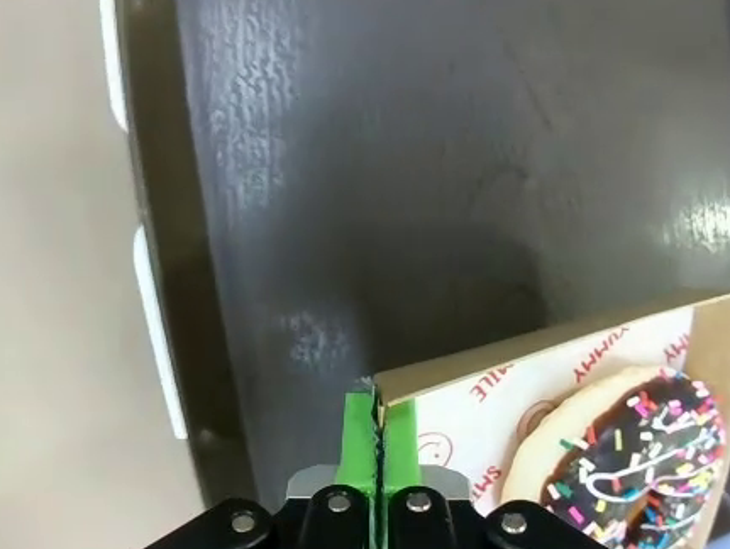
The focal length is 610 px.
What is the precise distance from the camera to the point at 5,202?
16.09 inches

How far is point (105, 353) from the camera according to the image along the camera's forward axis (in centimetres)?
44.5

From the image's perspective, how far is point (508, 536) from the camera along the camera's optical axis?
0.320 ft

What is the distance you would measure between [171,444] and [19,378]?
5.42 inches

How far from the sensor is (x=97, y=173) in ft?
1.361

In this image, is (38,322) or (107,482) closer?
(38,322)

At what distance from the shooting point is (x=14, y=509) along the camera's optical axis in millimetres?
465

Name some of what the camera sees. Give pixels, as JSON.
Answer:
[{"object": "cardboard box", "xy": [556, 387]}]

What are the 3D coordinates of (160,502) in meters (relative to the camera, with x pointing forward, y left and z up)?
(0.480, 0.174, -0.195)

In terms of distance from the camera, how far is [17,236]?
1.364 feet

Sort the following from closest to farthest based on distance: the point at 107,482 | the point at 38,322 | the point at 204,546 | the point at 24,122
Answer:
the point at 204,546 < the point at 24,122 < the point at 38,322 < the point at 107,482

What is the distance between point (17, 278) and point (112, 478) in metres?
0.184

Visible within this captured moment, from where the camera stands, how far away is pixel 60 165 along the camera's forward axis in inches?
16.12

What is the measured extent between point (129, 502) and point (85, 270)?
20.5cm

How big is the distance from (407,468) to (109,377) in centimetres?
39.3

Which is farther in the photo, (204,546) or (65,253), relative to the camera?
(65,253)

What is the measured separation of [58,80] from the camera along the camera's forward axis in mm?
395

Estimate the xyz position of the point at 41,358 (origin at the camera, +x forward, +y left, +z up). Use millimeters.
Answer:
(439, 256, -68)
